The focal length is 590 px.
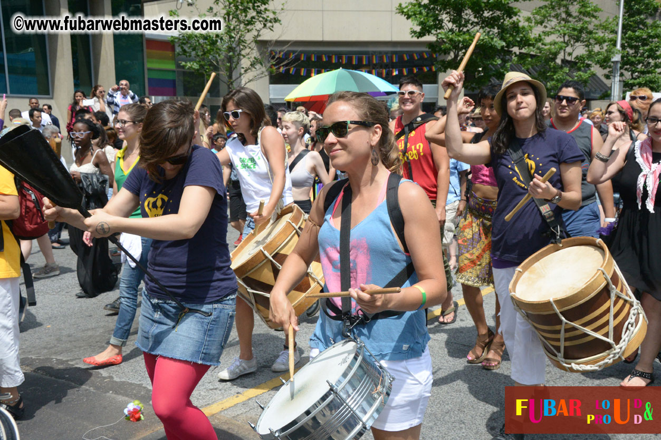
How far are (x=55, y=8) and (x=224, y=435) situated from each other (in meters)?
18.0

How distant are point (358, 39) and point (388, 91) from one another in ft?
62.2

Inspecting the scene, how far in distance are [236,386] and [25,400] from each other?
1.51 metres

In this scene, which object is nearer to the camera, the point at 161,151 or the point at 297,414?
the point at 297,414

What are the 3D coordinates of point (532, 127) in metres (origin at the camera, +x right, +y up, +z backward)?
(1.24, 0.57, -3.63)

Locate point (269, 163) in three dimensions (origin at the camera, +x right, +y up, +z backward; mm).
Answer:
(-476, 447, -4629)

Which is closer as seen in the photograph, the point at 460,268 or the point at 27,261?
the point at 460,268

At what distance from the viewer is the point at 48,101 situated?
18031 mm

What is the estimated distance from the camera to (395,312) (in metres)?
2.34

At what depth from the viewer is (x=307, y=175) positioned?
21.5 ft

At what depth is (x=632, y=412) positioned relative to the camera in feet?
12.6

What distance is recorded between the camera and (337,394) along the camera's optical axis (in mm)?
1963

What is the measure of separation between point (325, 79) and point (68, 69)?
35.8 feet

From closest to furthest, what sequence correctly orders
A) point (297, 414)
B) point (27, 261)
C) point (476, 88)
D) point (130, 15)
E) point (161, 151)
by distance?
point (297, 414) < point (161, 151) < point (27, 261) < point (130, 15) < point (476, 88)

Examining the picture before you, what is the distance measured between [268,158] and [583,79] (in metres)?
29.0

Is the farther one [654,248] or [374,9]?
[374,9]

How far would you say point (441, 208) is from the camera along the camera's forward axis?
16.9 feet

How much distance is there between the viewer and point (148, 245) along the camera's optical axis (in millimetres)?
4980

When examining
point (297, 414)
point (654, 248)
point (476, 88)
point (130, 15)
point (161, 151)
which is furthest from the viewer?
point (476, 88)

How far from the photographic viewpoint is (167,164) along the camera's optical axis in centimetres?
286

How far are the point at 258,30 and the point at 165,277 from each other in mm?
16985

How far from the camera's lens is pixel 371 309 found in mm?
2051

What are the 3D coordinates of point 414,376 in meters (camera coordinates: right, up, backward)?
(0.34, -0.63, -2.37)
